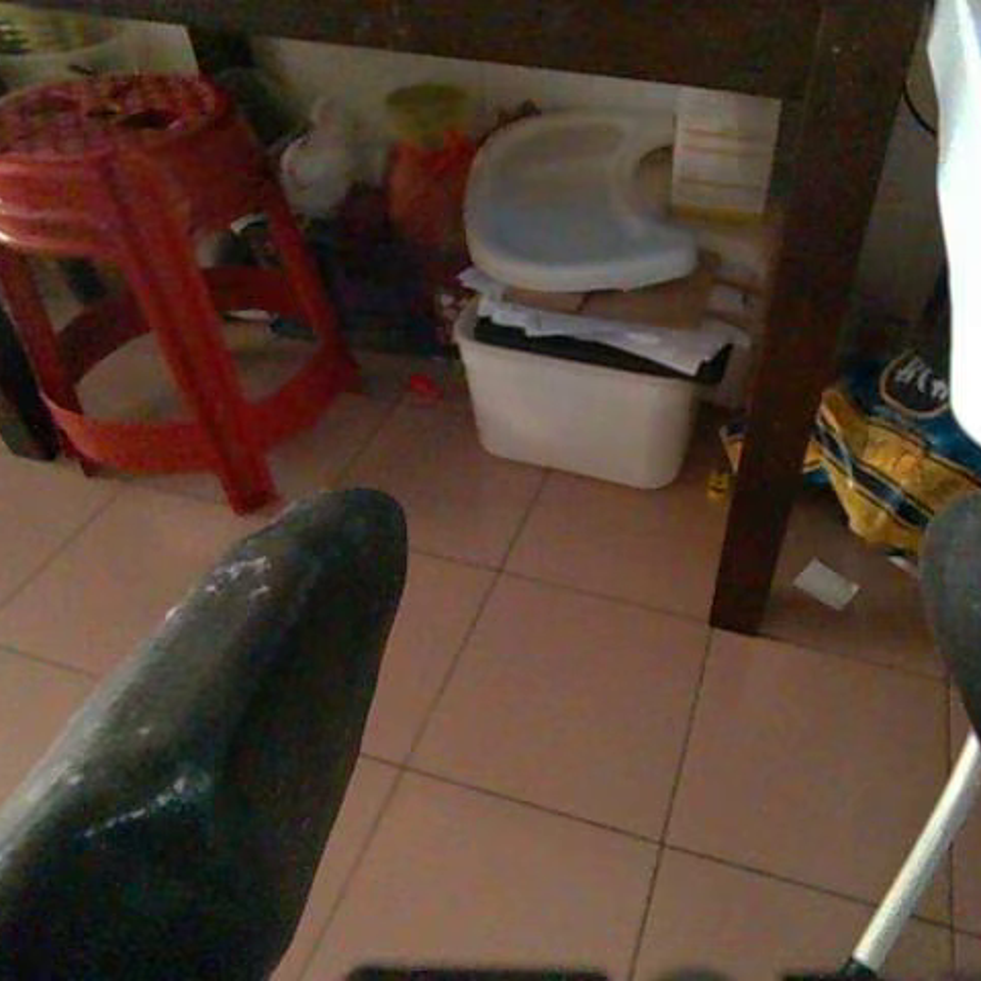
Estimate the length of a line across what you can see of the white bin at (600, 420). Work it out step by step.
True size ≈ 30.1 cm
Edges: (466, 371), (685, 451)
Size in pixels = sqrt((685 - 466)^2 + (451 - 371)^2) = 233 px
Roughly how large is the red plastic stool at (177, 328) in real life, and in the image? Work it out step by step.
True size ≈ 53.0 cm
Edges: (78, 81), (249, 508)
Size in pixels = sqrt((249 - 78)^2 + (508 - 81)^2) = 460 px
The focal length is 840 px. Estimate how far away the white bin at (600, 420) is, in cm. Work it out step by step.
Distance from the camera = focal length * true size / size in pixels = 840 * 30.1 / 233 = 108.5 cm
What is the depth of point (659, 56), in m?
0.580
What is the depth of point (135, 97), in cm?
95.1
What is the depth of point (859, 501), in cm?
93.7
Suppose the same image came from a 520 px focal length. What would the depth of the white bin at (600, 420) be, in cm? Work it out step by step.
Distance from the camera = focal length * true size / size in pixels = 520 * 30.1 / 233 = 67.2 cm
